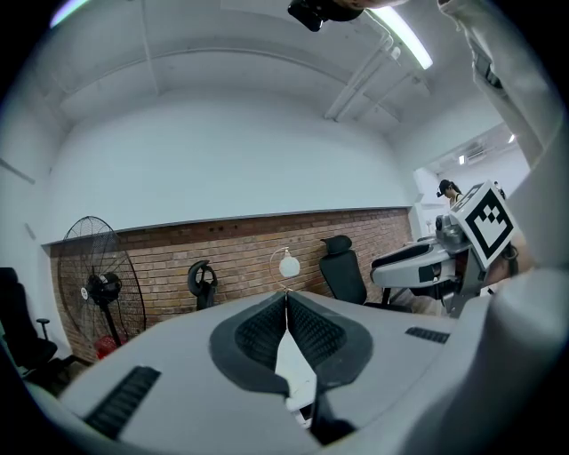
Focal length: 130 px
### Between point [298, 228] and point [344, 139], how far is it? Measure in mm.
1430

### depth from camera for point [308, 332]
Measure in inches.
3.1

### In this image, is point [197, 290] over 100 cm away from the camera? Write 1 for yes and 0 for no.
0

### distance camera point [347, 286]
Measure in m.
1.020

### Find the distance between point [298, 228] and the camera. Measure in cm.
121.4

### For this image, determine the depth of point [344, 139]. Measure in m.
1.541

